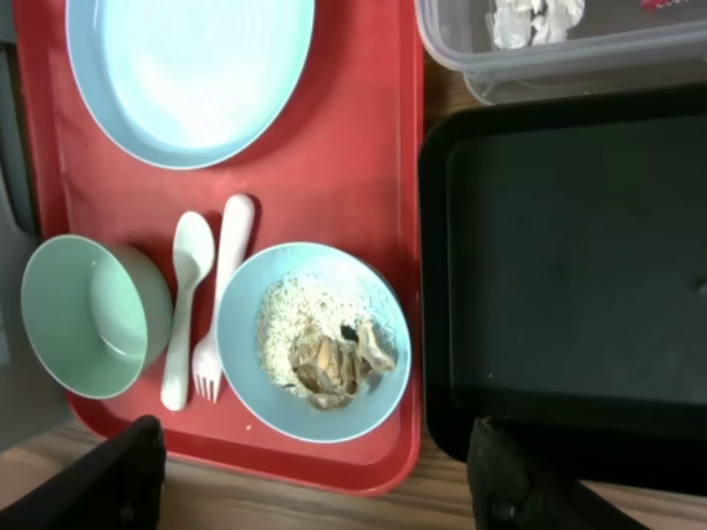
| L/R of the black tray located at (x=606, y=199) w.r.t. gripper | right |
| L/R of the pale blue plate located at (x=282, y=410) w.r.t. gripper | left |
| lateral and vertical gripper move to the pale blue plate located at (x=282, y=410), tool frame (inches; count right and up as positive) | [-1, -5] |
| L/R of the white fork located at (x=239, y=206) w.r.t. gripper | left |
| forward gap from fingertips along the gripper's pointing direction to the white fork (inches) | 9 |
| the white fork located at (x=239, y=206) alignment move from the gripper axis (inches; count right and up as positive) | [-2, -1] |
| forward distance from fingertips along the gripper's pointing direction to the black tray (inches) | 7 |
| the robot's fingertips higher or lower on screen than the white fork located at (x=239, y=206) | lower |
